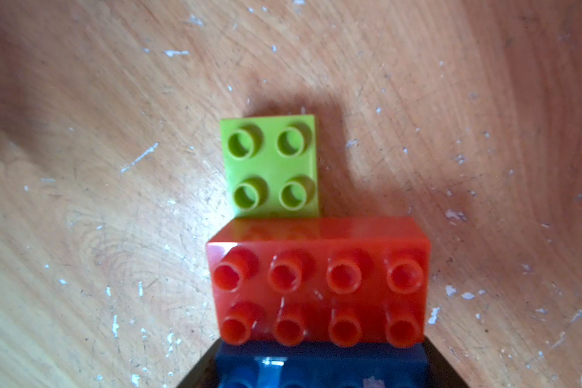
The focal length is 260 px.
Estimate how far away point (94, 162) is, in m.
0.113
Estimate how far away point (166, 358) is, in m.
0.136
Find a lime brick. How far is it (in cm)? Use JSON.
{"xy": [268, 144], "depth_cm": 8.5}
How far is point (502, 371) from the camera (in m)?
0.125
